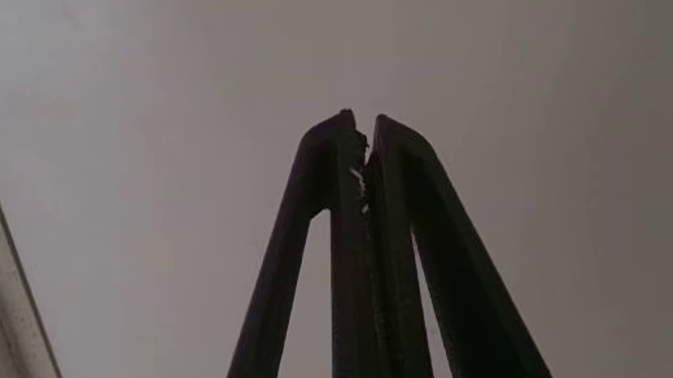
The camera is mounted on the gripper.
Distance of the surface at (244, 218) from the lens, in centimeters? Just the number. 55.4
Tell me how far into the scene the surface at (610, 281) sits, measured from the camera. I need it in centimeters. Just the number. 60.7
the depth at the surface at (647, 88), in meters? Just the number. 0.498
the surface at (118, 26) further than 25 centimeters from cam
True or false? True
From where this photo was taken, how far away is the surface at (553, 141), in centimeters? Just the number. 52.2
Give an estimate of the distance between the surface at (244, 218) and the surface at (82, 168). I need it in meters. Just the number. 0.109
